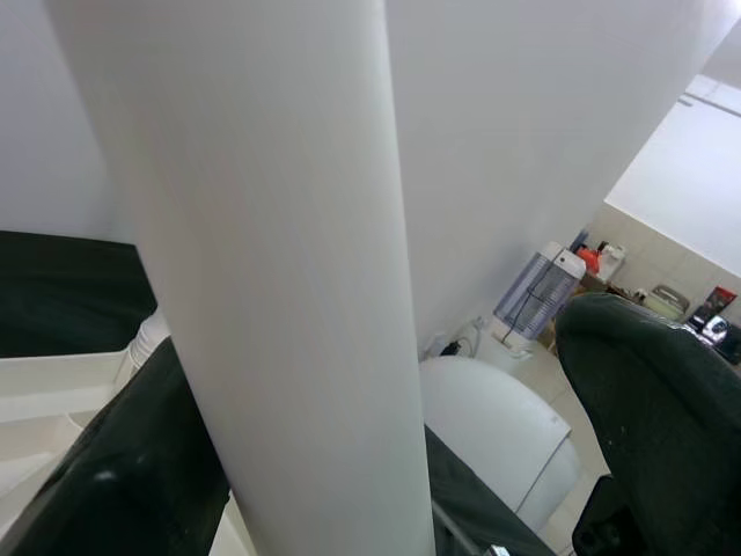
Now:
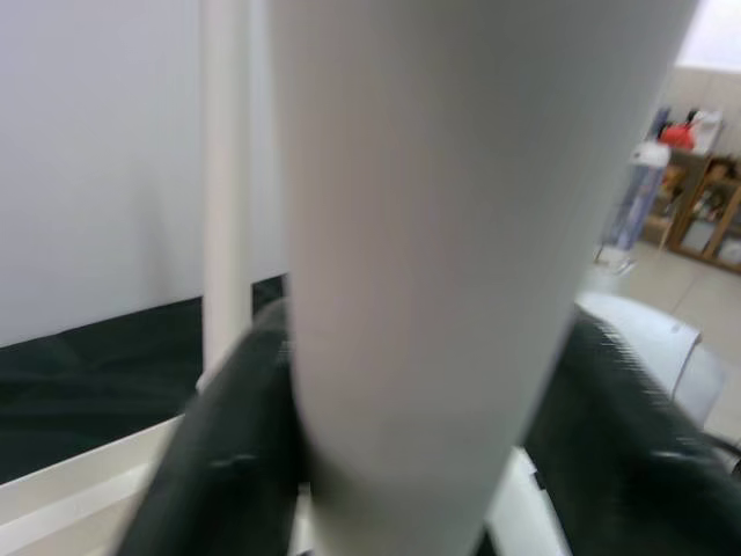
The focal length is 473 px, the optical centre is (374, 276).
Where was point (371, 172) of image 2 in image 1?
out of view
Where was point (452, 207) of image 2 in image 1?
out of view
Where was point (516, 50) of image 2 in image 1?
out of view
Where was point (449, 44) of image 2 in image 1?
out of view
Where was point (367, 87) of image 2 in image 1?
out of view
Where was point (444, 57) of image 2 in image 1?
out of view
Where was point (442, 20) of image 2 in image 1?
out of view
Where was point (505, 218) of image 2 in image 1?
out of view
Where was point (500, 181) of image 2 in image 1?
out of view
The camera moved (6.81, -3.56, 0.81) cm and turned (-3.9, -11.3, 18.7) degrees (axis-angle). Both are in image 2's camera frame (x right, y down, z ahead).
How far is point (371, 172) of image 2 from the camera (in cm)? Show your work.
Same point in image 1: out of view, so can't triangulate
Estimated depth ≈ 5.4 cm
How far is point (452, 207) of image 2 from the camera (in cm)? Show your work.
Same point in image 1: out of view, so can't triangulate
Estimated depth ≈ 5.4 cm
